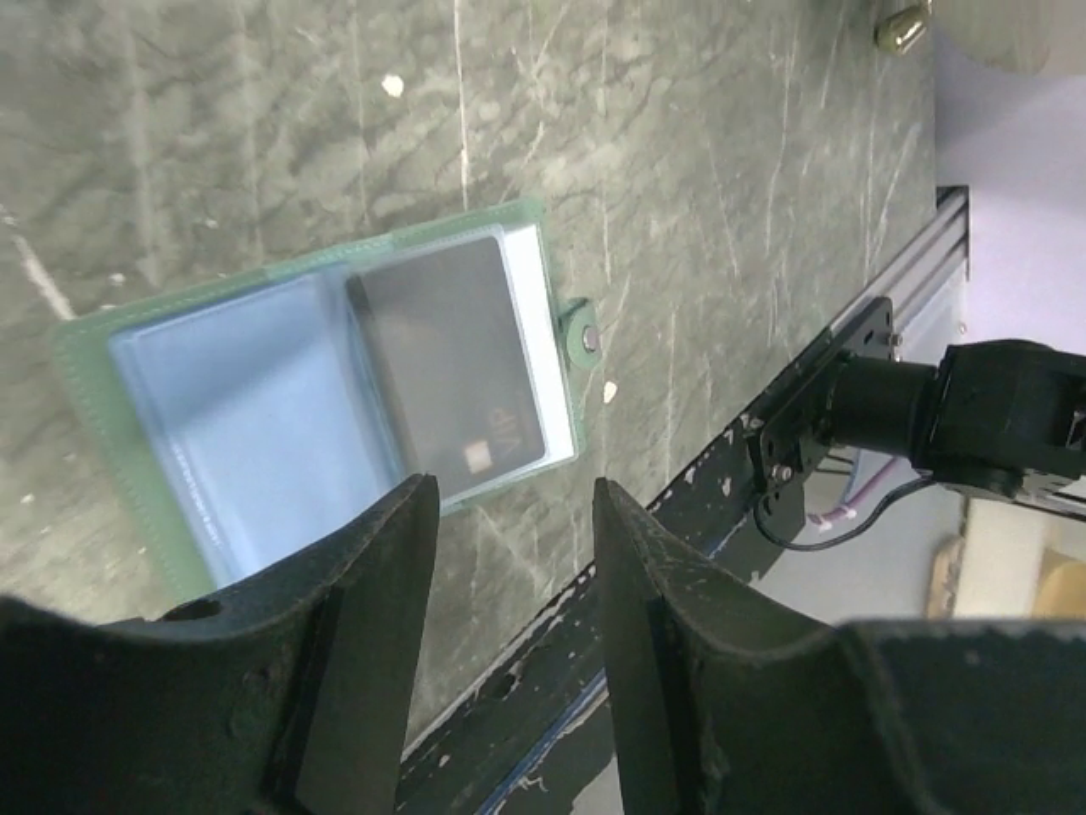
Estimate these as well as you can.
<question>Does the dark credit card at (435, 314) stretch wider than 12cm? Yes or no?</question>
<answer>no</answer>
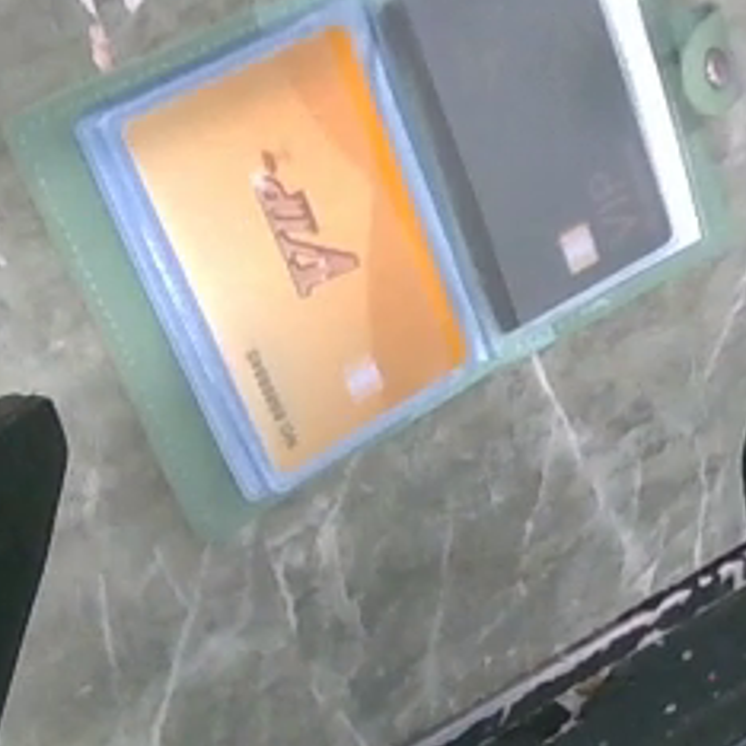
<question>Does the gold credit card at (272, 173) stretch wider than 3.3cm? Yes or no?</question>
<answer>yes</answer>
